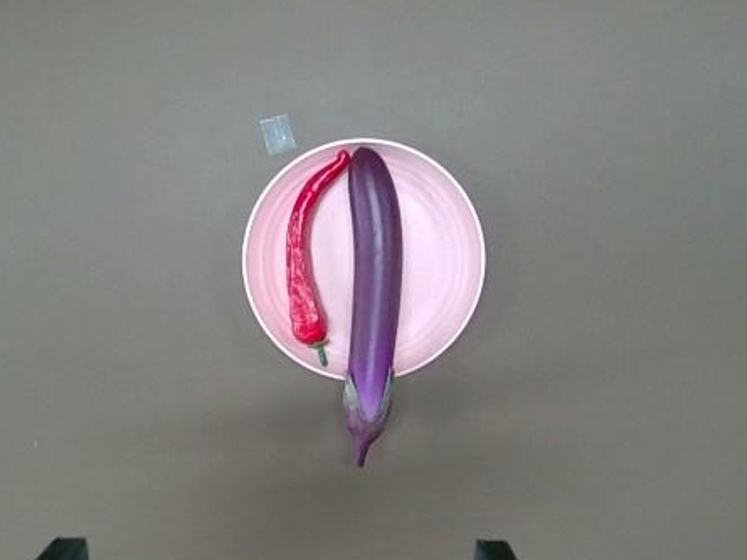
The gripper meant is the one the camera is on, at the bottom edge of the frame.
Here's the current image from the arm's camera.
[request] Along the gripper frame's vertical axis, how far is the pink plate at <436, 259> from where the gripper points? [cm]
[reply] 7 centimeters up
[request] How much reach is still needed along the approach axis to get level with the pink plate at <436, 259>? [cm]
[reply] Approx. 39 centimeters
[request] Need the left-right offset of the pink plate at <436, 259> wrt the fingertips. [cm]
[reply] 10 centimeters to the right
